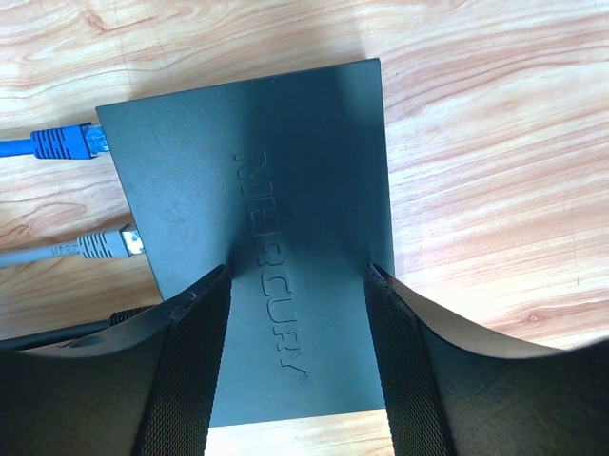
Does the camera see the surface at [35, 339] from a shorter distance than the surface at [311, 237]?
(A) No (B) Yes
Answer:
A
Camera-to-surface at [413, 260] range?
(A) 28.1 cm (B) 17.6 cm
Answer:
B
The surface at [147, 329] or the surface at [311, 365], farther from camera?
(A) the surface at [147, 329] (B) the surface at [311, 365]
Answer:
B
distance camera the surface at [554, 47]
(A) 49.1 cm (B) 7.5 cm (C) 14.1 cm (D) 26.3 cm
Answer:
C
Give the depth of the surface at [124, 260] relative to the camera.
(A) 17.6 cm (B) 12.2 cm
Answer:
A
